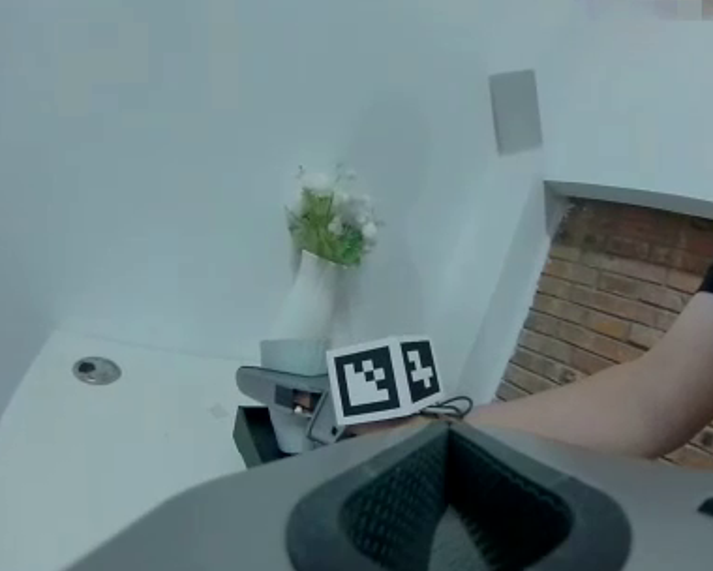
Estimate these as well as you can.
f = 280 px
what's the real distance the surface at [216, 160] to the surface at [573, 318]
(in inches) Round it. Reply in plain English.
Looks like 34 inches.

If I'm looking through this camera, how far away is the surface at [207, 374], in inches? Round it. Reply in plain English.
About 18 inches from the camera.

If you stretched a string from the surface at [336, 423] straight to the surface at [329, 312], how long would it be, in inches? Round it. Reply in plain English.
It comes to 9 inches.

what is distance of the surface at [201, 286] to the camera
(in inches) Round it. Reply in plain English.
19 inches or so.

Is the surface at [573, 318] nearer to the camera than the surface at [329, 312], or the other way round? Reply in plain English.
That would be the surface at [329, 312].

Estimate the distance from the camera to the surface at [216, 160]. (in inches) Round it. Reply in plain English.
Maybe 17 inches.

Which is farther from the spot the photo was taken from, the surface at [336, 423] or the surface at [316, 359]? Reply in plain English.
Farther: the surface at [316, 359]

